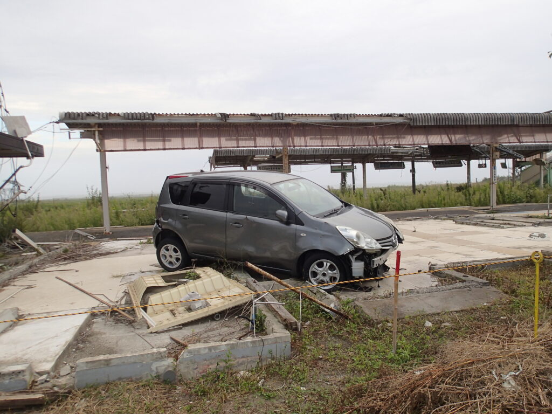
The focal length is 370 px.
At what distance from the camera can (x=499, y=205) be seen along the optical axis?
64.6ft

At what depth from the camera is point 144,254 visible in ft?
30.0

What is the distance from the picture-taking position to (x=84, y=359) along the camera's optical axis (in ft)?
10.5

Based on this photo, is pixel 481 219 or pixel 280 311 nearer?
pixel 280 311

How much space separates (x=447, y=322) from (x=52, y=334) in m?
4.34

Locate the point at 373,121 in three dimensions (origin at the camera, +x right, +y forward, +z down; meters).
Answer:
(3.90, 14.87, -3.41)

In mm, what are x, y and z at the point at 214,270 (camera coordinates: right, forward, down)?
(-951, 5742, 985)

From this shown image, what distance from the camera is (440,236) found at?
33.6 ft

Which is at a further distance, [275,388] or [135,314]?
[135,314]

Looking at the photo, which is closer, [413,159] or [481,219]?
[481,219]

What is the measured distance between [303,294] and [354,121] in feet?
37.4

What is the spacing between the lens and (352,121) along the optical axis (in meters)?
14.6

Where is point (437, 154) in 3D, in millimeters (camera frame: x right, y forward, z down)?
(8018, 18500, -2584)

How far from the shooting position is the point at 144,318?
450 cm

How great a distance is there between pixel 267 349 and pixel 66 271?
5922 mm

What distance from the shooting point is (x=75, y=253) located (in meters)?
9.55

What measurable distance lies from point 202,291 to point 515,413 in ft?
12.5

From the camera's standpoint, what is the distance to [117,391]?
10.1 feet

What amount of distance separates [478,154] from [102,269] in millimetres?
22552

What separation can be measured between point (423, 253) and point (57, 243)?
1021cm

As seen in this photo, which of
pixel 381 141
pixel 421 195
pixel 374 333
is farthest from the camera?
pixel 421 195

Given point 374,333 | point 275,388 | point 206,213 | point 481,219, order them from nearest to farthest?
point 275,388, point 374,333, point 206,213, point 481,219

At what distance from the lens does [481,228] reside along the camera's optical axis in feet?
37.8
